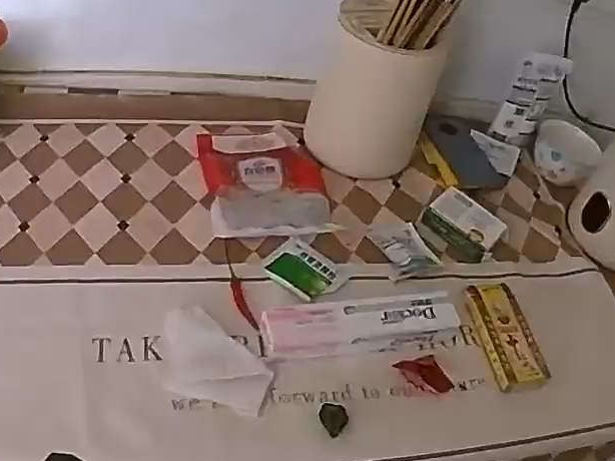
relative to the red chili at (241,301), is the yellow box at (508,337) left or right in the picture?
right

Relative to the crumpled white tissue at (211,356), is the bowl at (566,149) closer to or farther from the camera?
farther

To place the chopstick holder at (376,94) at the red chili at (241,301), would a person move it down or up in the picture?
down

